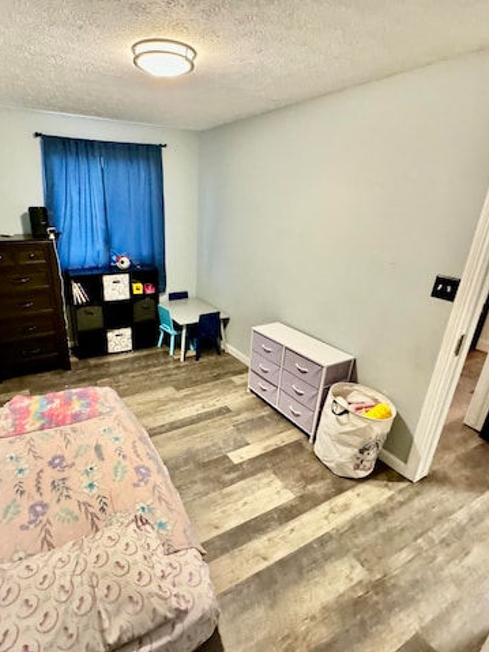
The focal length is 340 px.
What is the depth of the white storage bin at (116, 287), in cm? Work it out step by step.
Edges: (102, 287), (130, 287)
Physical size: about 29.4 cm
Size in pixels = 130 - 102 = 28 px
Depth = focal length * physical size / size in pixels = 340 * 29.4 / 28 = 357.0 cm
